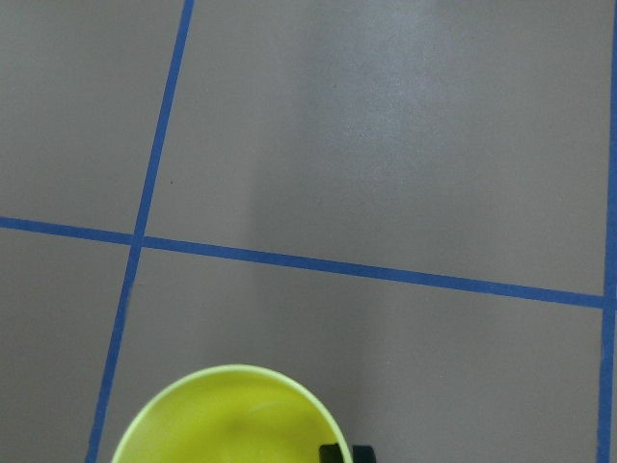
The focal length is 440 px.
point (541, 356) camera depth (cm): 36.0
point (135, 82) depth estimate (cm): 43.2
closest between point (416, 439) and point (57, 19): point (416, 439)
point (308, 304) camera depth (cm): 38.2
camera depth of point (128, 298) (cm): 39.6
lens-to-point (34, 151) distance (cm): 42.8
